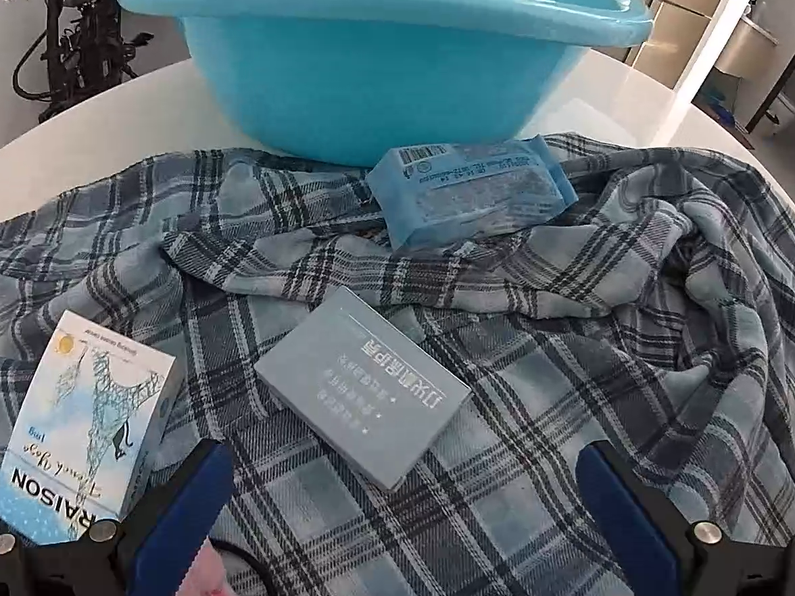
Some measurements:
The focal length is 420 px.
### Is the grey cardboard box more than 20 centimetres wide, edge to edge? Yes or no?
No

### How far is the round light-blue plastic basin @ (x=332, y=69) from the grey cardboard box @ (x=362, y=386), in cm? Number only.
12.0

